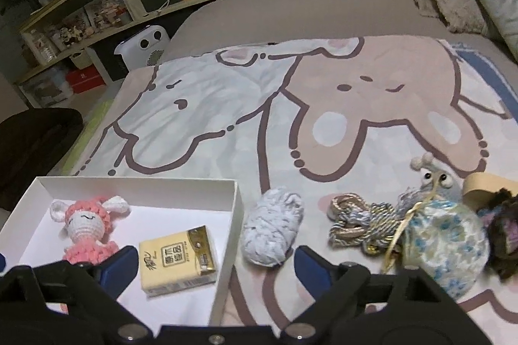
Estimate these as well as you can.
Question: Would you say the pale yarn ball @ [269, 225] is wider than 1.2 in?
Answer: yes

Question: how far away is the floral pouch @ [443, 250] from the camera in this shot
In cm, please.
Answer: 17.0 cm

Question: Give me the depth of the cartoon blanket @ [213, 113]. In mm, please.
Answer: 444 mm

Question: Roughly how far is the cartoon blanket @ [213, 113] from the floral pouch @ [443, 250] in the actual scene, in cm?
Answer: 36.8 cm

